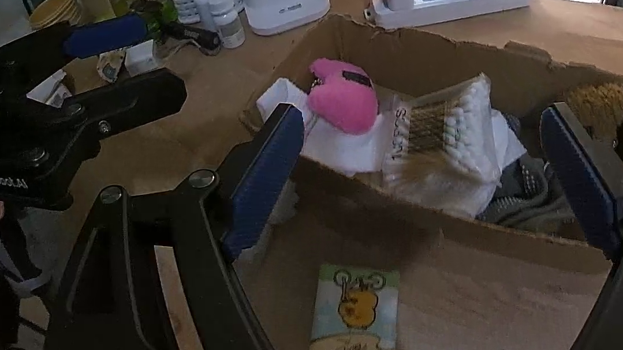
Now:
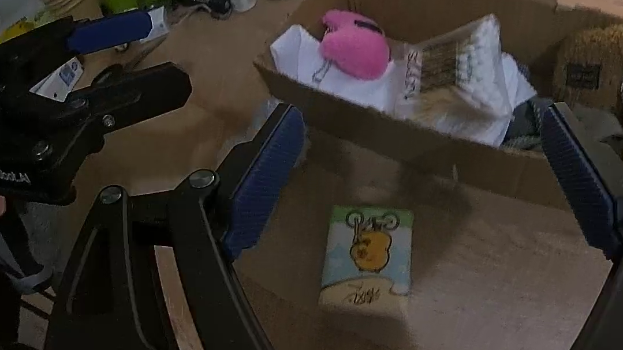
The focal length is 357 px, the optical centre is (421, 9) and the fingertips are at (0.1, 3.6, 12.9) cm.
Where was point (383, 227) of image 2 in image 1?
[370, 286]
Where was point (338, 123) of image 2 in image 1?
[325, 182]
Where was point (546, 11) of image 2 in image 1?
[539, 67]
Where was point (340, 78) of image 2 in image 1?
[328, 132]
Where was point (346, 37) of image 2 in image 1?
[334, 92]
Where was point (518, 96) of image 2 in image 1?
[507, 157]
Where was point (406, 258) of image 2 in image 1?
[392, 317]
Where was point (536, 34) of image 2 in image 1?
[528, 88]
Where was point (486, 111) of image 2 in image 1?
[473, 176]
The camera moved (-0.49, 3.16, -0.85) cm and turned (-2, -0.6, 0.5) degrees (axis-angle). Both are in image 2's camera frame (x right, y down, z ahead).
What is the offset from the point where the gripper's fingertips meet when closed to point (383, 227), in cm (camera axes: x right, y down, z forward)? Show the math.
Same point in image 1: (370, 286)
Lens distortion: too large to triangulate
Depth by eye: about 16.6 cm
Right of the camera: about -2.1 cm
Down from the camera: about 11.8 cm
From the fingertips = (right, down, depth) - fingertips = (-2.1, 11.8, 16.6) - (0.1, 3.6, 12.9) = (-2.2, 8.2, 3.7) cm
Between the fingers? no
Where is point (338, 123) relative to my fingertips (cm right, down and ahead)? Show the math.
Same point in image 1: (325, 182)
Lens distortion: too large to triangulate
Depth by eye: about 21.7 cm
Right of the camera: about -5.4 cm
Down from the camera: about 7.4 cm
From the fingertips = (right, down, depth) - fingertips = (-5.4, 7.4, 21.7) - (0.1, 3.6, 12.9) = (-5.5, 3.8, 8.8) cm
Between the fingers? no
